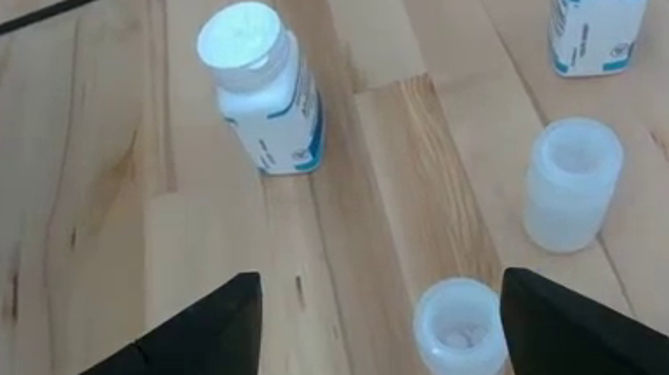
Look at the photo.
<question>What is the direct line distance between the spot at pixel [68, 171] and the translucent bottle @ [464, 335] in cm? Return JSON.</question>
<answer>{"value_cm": 26.9}</answer>
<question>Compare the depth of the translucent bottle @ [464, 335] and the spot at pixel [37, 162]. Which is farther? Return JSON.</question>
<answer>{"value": "spot at pixel [37, 162]"}</answer>
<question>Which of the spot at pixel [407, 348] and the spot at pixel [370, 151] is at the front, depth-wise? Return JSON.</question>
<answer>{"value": "spot at pixel [407, 348]"}</answer>
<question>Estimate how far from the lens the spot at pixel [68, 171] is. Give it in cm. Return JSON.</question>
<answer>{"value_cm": 34.6}</answer>
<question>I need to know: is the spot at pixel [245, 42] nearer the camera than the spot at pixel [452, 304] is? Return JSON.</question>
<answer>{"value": false}</answer>
